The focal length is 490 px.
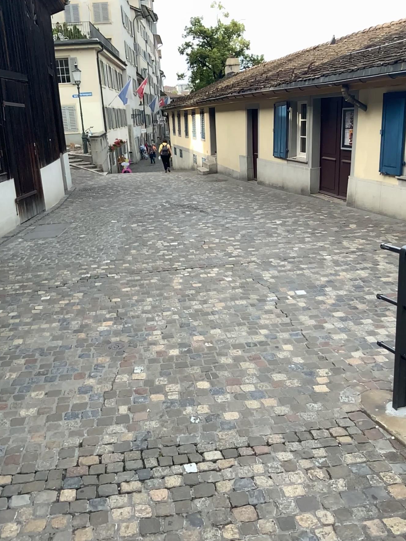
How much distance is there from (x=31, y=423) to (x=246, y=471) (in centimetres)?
131

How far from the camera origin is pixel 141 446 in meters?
2.64

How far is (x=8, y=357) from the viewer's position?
375 cm

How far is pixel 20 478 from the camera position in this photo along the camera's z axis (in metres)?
2.41

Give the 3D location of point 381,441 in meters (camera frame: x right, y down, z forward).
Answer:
(0.95, 0.92, 2.63)

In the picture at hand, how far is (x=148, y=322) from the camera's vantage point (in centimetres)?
432

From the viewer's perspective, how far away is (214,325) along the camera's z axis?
423 centimetres

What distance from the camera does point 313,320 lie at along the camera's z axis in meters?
4.24

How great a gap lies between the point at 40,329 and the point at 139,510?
7.88 feet

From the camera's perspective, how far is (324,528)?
2.03m

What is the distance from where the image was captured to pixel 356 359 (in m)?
3.56

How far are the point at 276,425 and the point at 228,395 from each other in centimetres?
43

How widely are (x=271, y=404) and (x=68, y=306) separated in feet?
8.21

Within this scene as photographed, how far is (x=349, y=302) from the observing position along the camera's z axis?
458cm

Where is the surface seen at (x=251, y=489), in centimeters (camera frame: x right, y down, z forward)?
(22, 102, 229)

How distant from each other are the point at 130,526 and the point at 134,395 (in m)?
1.11

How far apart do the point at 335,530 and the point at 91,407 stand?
1621mm

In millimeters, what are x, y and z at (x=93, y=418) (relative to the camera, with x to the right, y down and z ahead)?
(-654, 885, 2916)
